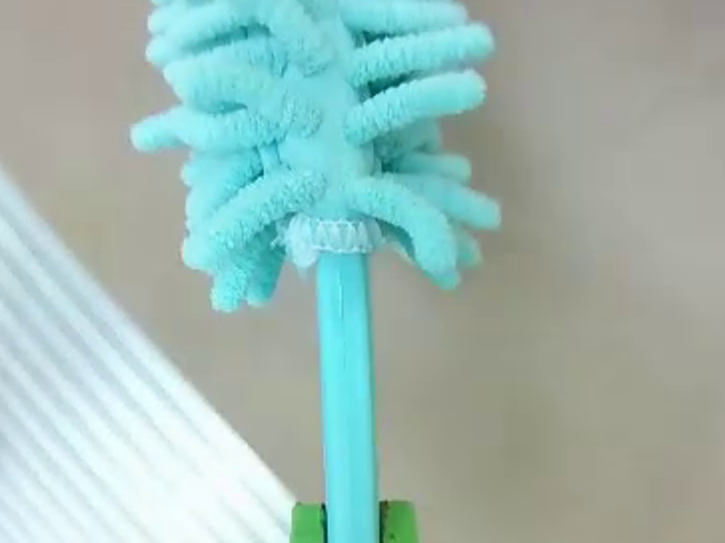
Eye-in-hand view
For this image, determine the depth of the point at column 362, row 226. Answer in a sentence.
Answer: The camera depth at the point at column 362, row 226 is 119 mm.
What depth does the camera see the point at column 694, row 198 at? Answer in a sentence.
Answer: The point at column 694, row 198 appears at a camera distance of 359 mm.
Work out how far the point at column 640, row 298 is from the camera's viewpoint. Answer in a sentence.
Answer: In camera coordinates, the point at column 640, row 298 has a depth of 372 mm.
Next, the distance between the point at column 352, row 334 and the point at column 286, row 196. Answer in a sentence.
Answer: The straight-line distance between the point at column 352, row 334 and the point at column 286, row 196 is 26 mm.
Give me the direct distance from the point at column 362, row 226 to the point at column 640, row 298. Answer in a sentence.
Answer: The 3D distance between the point at column 362, row 226 and the point at column 640, row 298 comes to 295 mm.
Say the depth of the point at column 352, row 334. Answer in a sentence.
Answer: The distance between the lens and the point at column 352, row 334 is 121 mm.
